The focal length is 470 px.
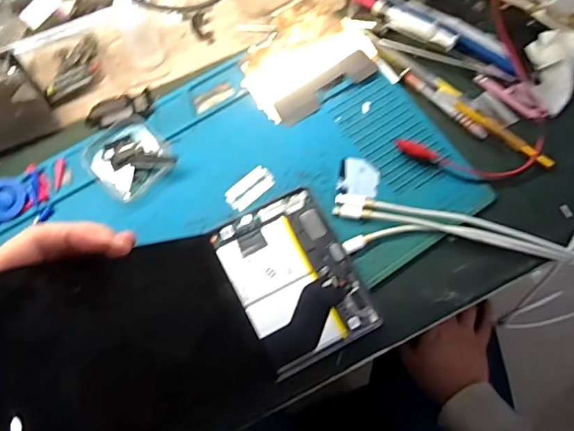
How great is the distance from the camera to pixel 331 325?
36.3 cm

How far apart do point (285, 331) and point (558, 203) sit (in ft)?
0.829

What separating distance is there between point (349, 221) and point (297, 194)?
0.161 ft

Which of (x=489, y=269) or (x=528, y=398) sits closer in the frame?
(x=489, y=269)

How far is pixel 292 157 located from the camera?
413 mm

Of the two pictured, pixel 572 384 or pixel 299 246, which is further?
pixel 572 384

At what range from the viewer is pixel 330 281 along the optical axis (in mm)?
372

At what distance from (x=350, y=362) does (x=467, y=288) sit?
110mm

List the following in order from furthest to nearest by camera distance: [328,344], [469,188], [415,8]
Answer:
[415,8] → [469,188] → [328,344]

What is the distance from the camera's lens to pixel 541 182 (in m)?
0.403

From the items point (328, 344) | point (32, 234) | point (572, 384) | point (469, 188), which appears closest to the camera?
point (32, 234)

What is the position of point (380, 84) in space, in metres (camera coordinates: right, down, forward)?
(0.087, -0.123, 0.431)

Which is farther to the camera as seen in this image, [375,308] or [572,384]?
[572,384]

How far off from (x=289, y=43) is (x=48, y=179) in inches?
9.89

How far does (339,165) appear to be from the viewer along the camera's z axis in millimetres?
410

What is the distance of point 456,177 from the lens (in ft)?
1.316

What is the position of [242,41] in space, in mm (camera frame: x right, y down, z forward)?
(-44, -172, 448)

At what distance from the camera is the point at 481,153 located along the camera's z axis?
41.2 centimetres

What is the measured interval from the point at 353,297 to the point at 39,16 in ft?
1.377

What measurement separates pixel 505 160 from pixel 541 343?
3.154 ft

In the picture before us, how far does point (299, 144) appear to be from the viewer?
0.417 meters

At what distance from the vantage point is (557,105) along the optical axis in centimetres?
42.1

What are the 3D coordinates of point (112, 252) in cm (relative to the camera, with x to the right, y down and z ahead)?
(-10.9, 2.3, 29.0)
